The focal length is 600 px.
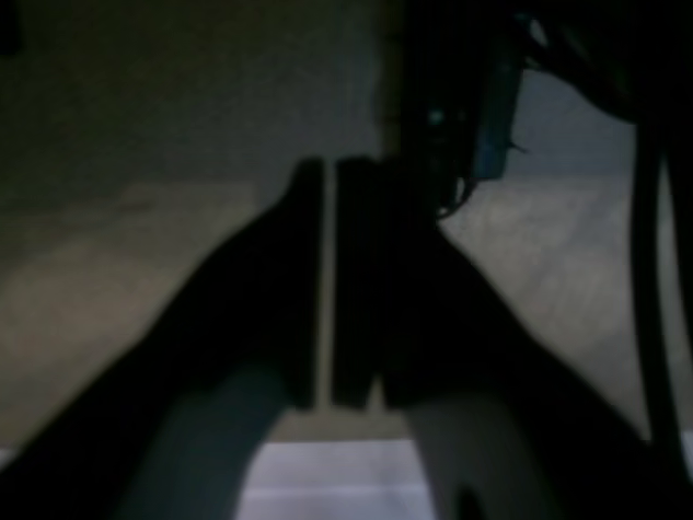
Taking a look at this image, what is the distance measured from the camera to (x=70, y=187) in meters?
0.59

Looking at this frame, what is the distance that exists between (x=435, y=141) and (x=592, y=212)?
189 mm

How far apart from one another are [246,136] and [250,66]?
0.07 m

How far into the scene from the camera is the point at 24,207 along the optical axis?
1.990 ft

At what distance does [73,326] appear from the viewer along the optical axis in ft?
2.32

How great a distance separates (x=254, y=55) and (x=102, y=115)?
15.6 cm

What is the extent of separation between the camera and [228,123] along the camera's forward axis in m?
0.56

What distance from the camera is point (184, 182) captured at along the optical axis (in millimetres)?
593

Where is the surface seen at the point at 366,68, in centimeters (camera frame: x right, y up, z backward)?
(1.7, 17.1, -52.7)

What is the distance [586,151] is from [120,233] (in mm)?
475

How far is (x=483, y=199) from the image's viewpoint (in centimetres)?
58.7

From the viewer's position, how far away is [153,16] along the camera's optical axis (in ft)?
1.63

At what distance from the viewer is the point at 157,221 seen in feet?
2.03

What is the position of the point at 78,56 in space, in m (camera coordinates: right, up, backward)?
(-0.236, 0.179, -0.516)

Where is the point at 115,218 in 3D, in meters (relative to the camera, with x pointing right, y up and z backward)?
(-0.240, 0.044, -0.615)

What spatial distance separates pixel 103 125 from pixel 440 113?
31.3cm

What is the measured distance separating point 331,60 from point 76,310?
418 millimetres

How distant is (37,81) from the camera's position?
20.79 inches
